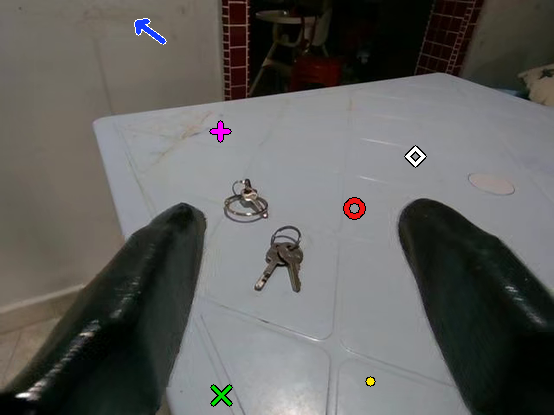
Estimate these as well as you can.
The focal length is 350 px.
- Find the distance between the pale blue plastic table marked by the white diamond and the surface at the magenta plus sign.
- 10.3 in
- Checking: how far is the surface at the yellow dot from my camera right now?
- 7.7 in
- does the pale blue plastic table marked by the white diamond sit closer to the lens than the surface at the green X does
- no
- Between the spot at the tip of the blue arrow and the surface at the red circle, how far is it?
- 29.4 in
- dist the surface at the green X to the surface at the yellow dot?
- 3.3 in
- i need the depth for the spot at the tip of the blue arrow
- 31.6 in
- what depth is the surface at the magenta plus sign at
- 18.8 in
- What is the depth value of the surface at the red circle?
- 13.3 in
